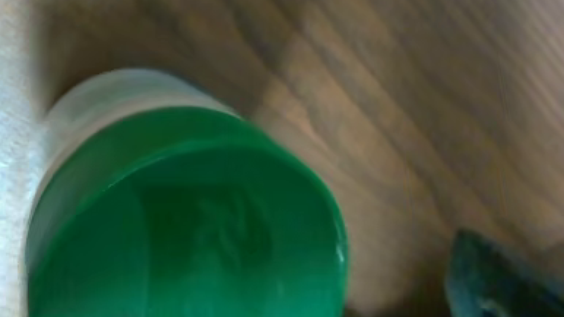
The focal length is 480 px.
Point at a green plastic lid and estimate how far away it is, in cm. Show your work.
Pixel: (184, 250)
Edge pixels: (28, 236), (344, 236)
Size in pixels = 344 - 28 = 316 px
Actual size ≈ 6.4 cm
Depth = focal length * actual size / size in pixels = 480 * 6.4 / 316 = 9.7 cm
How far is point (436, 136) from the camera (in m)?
0.22
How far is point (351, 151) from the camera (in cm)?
20.2
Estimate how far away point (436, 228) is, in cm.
22.9
